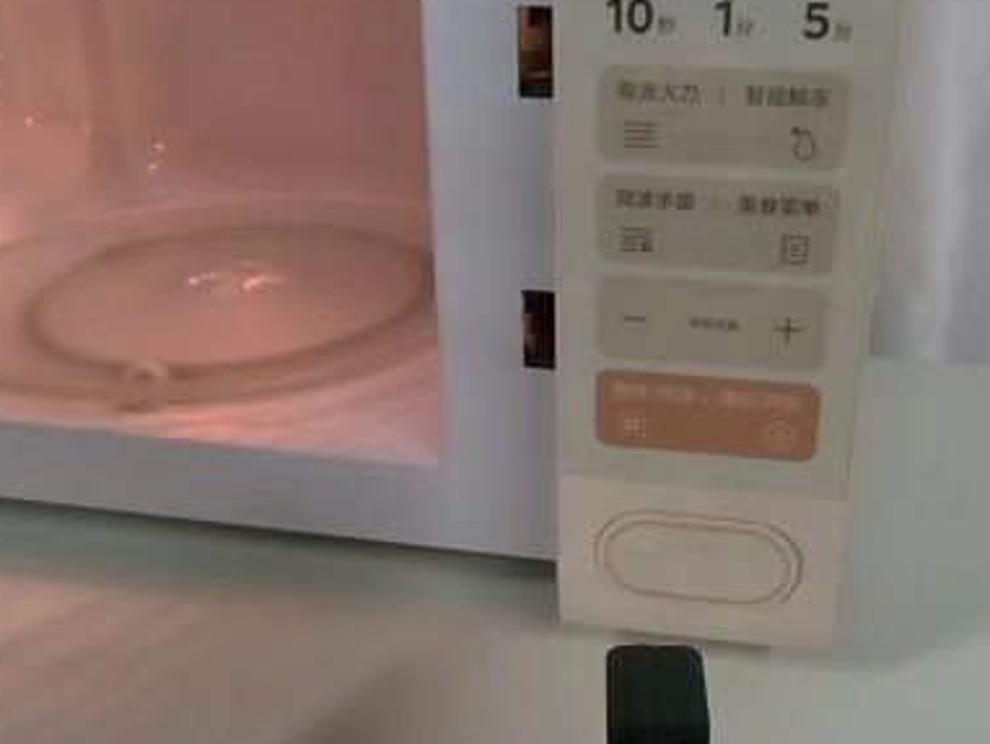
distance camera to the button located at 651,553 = 29.1 centimeters
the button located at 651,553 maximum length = 5.8 centimeters
